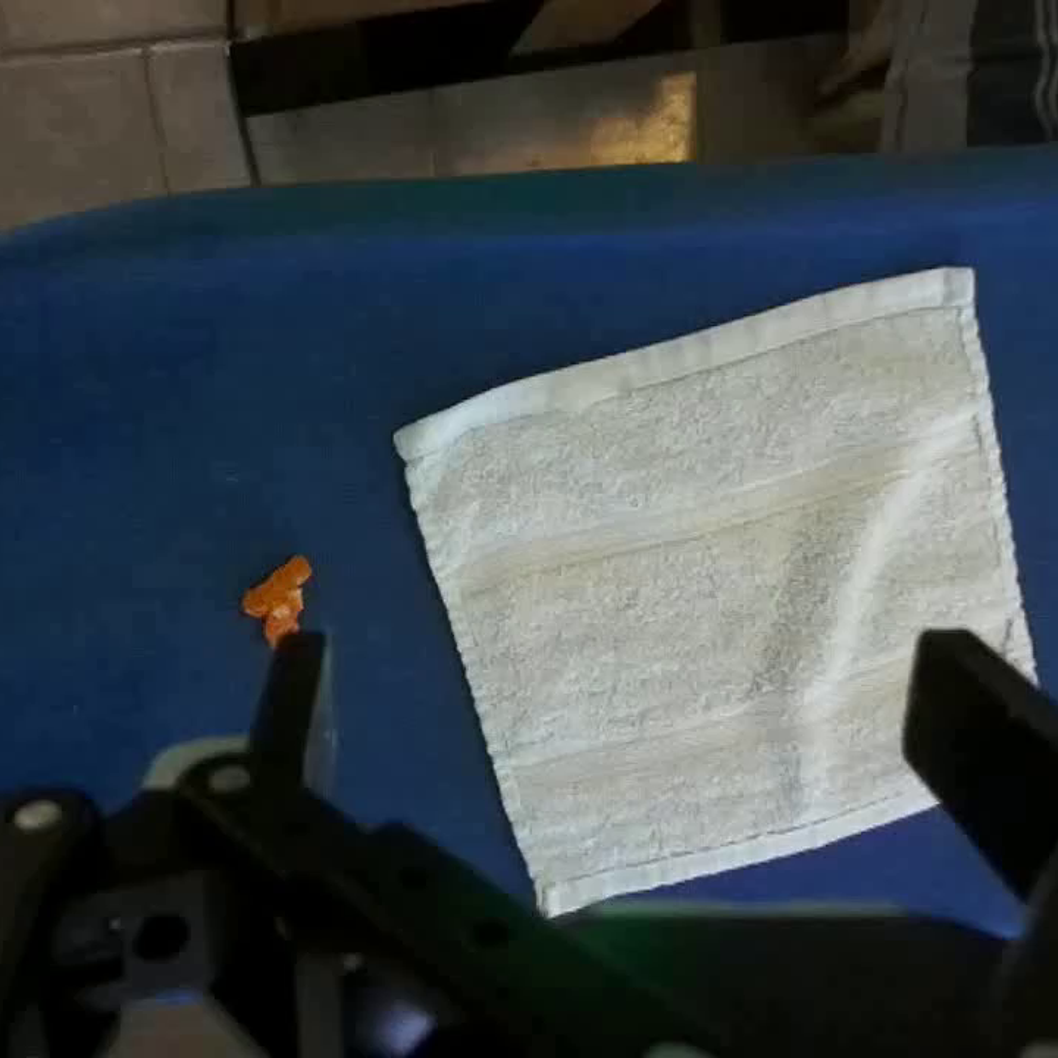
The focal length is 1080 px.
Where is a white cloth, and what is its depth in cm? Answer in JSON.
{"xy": [711, 509], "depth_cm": 43.4}
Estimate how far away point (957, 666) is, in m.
0.146
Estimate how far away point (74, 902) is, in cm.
10.3
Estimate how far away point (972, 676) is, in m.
0.142
